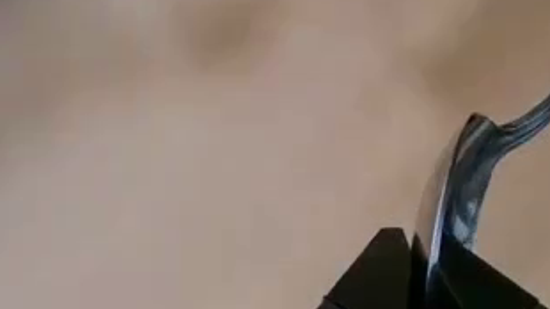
[INFO] measured depth of pixel (x=139, y=213): 31.2cm
[INFO] measured depth of pixel (x=93, y=75): 34.6cm
[INFO] measured depth of pixel (x=146, y=41): 36.4cm
[INFO] measured depth of pixel (x=549, y=112): 39.9cm
[INFO] measured depth of pixel (x=545, y=75): 41.7cm
[INFO] measured depth of pixel (x=197, y=286): 29.9cm
[INFO] direct distance pixel (x=146, y=41)–pixel (x=545, y=75): 28.9cm
